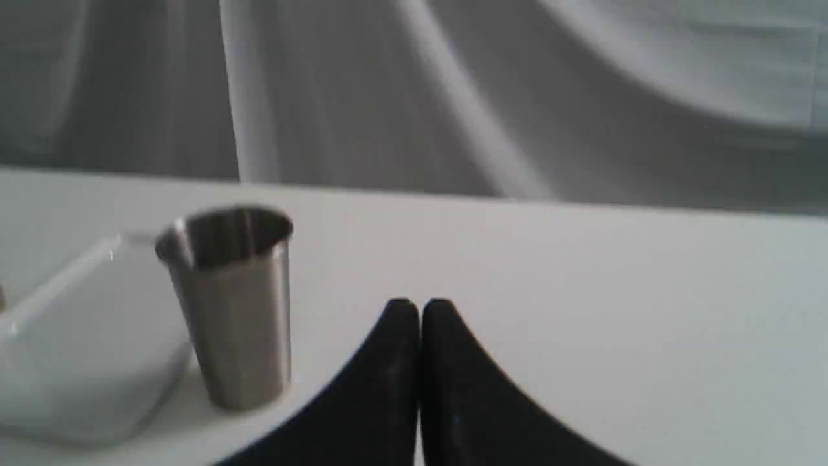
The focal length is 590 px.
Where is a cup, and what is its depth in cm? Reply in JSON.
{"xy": [222, 246], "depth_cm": 44.8}
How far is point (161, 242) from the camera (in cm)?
41.2
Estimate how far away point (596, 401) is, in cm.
44.4
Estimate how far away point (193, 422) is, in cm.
42.9
